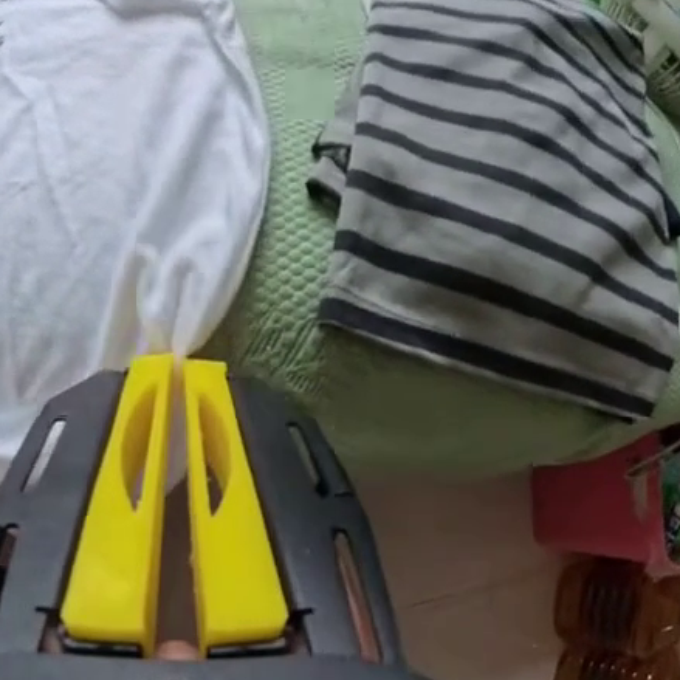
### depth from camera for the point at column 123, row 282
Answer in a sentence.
I'd say 162 mm.

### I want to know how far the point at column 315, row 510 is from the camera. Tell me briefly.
Looks like 77 mm.

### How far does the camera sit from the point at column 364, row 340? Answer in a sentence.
That's 209 mm.

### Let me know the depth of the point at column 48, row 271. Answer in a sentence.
It's 156 mm away.

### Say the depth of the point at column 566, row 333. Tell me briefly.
About 240 mm.

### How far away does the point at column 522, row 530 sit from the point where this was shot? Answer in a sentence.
The depth is 767 mm.

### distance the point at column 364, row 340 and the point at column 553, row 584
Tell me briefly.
approx 845 mm

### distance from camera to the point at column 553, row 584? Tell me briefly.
Somewhere near 759 mm.

